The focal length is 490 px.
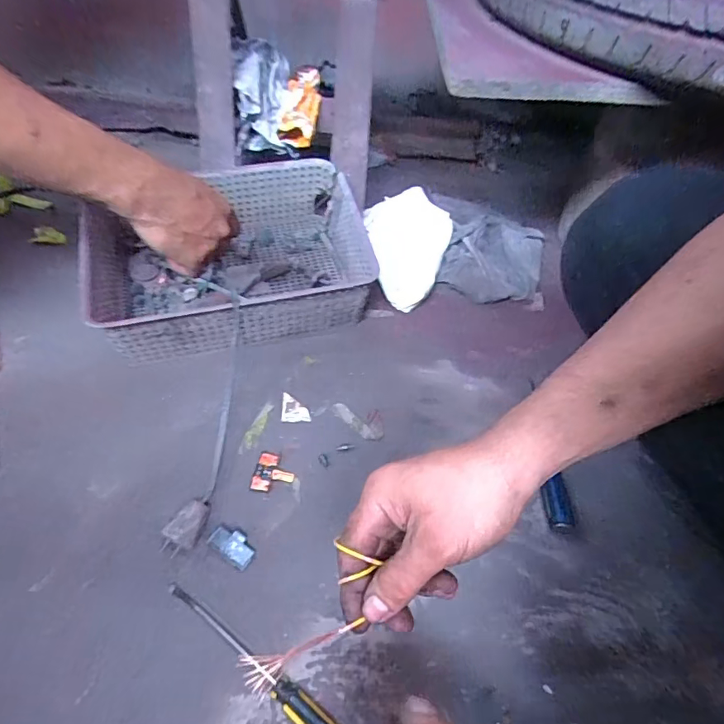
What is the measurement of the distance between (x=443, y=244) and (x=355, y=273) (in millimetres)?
241

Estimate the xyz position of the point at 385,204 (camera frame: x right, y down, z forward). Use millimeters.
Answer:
(40, -268, 829)

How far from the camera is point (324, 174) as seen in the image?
0.73 m

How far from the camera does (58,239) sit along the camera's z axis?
2.372ft

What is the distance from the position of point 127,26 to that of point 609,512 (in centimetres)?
108.7

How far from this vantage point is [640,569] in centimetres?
51.1

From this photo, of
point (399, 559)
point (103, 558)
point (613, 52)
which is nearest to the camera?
point (399, 559)

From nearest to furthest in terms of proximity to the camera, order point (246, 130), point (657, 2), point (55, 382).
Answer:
1. point (657, 2)
2. point (55, 382)
3. point (246, 130)

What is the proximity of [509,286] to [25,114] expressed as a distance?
613mm

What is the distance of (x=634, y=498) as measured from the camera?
1.775ft

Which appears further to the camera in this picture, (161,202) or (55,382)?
(55,382)

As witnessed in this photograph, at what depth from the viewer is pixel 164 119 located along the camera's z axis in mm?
970

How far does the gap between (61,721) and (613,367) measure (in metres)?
0.51

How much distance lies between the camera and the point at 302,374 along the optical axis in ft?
2.05

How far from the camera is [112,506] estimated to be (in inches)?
20.23

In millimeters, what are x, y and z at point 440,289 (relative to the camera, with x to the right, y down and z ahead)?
(116, -108, 725)

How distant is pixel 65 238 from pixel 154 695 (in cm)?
61.8

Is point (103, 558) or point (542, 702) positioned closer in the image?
point (542, 702)

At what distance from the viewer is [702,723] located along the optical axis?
428 mm

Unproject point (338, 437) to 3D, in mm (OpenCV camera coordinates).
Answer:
(-28, 90, 577)

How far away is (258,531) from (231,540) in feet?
0.09

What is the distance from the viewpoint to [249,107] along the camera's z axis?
0.69 metres

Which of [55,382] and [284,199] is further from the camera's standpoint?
[284,199]
